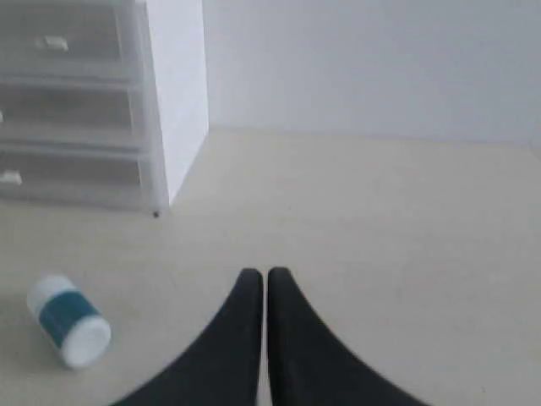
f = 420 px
Please state the horizontal and vertical adjustment that aligns the gripper's axis with the white lid at <85, 344>. Roughly is fine.
136 millimeters to the left; 150 millimeters down

Depth to the white lid at <85, 344>, please. Roughly is fine.
316 millimeters

